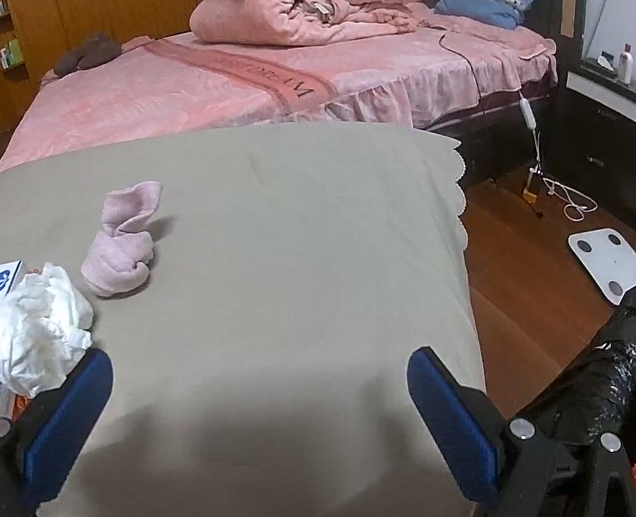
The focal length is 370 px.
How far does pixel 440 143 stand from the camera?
0.34m

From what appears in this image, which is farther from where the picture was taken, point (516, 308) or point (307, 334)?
point (516, 308)

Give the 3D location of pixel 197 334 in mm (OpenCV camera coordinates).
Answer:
(-61, 39, 179)

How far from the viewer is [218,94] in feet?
2.19

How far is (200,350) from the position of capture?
17.2cm

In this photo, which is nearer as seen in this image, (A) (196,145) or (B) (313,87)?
(A) (196,145)

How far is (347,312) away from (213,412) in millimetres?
83

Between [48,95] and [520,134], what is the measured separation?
1.73m

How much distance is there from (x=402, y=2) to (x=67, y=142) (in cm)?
116.7

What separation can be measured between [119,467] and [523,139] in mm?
1457

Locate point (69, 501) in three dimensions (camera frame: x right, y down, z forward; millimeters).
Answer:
(-103, 109, 106)

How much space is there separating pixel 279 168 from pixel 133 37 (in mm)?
3039

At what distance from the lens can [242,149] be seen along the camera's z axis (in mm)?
321

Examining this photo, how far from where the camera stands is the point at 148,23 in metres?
2.33

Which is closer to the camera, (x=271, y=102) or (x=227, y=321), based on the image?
(x=227, y=321)

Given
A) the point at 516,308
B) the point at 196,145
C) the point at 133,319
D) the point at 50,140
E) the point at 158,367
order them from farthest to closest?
1. the point at 516,308
2. the point at 50,140
3. the point at 196,145
4. the point at 133,319
5. the point at 158,367

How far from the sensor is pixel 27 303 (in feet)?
0.42

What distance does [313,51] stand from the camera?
0.89m

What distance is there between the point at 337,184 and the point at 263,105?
1.493 ft

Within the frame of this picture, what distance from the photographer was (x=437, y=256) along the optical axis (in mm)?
221

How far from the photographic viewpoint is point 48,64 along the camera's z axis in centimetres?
202.0

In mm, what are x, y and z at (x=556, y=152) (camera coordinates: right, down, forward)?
(947, -394, 1166)

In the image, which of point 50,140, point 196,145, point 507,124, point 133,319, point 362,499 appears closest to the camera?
point 362,499
